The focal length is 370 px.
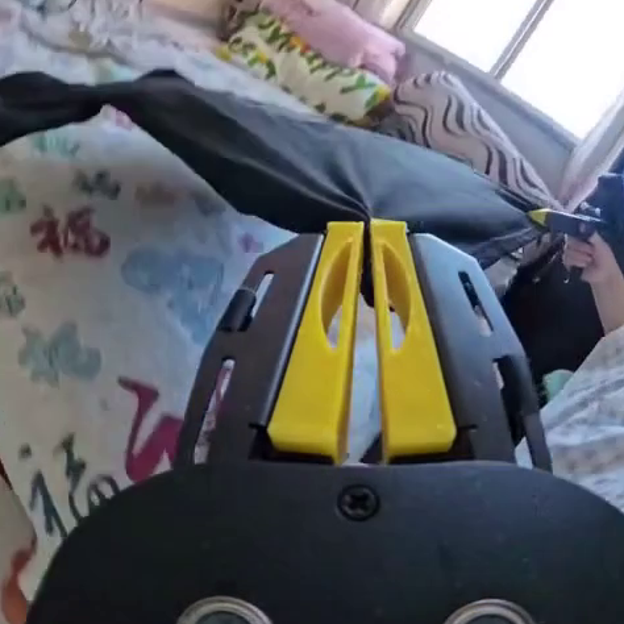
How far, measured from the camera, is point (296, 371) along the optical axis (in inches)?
3.12

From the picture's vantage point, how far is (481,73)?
1.645m

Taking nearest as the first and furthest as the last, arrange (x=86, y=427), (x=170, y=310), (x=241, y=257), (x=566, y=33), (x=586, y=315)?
1. (x=86, y=427)
2. (x=170, y=310)
3. (x=241, y=257)
4. (x=586, y=315)
5. (x=566, y=33)

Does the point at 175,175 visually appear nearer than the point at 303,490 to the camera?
No

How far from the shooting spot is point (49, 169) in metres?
0.509

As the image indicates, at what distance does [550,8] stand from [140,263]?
7.906 ft

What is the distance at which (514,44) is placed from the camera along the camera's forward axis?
1.514m

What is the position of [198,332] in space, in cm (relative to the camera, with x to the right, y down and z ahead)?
(-14.3, 2.9, 46.4)

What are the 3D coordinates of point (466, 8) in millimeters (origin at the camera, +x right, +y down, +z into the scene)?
(941, -1858, 1621)

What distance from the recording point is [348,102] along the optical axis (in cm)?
149.8

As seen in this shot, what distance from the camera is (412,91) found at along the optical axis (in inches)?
57.73

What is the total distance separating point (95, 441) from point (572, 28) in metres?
2.519

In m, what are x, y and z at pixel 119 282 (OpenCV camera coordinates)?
(-0.251, -0.026, 0.453)

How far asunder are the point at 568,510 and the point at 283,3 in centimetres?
231.0

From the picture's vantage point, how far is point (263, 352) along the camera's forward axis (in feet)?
0.271

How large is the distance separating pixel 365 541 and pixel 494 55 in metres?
2.443

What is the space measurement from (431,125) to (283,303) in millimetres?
1602

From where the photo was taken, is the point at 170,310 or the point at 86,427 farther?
the point at 170,310

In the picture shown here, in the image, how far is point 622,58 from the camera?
46.19 inches

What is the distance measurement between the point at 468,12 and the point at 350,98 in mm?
1168

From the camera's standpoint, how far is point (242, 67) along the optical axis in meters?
1.451

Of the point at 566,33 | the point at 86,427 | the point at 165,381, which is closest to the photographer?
the point at 86,427

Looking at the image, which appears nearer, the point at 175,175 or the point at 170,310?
the point at 170,310
